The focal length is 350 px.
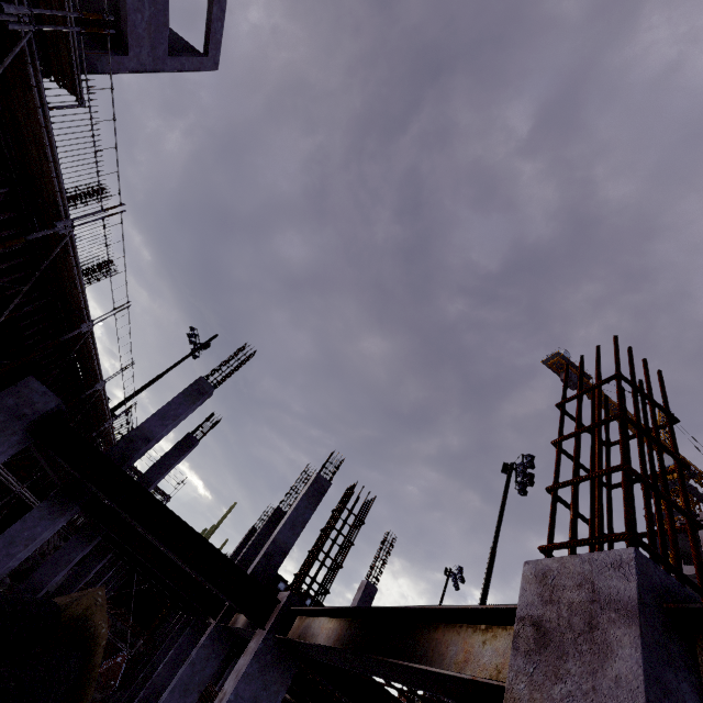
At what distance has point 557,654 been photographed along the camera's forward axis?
1.45 metres

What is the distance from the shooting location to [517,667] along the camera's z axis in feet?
5.10

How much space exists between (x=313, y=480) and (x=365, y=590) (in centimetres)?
712

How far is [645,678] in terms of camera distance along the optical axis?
1171mm

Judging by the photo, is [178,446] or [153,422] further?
[178,446]

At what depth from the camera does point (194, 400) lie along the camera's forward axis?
11.1 meters

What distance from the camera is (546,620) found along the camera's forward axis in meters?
1.59

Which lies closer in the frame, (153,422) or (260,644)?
(260,644)

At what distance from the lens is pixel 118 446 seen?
9547mm

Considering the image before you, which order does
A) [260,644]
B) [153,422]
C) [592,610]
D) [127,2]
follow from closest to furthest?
[592,610] < [260,644] < [153,422] < [127,2]

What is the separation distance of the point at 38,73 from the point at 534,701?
979 cm

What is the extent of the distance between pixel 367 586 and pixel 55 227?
1638 centimetres

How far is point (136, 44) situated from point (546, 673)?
19.7 meters

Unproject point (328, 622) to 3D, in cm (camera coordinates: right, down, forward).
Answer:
(-26, 313, 407)

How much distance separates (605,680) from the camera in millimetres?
1257

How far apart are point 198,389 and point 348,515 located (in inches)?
277

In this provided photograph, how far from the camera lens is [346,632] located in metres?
3.58

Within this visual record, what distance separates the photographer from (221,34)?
52.0 ft

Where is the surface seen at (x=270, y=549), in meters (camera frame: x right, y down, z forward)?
(-2.24, 5.50, 9.75)

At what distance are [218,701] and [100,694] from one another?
21581 mm

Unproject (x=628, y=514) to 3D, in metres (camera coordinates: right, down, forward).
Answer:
(1.33, 0.78, 1.69)

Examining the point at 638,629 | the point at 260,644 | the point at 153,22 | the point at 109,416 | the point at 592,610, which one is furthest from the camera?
the point at 109,416
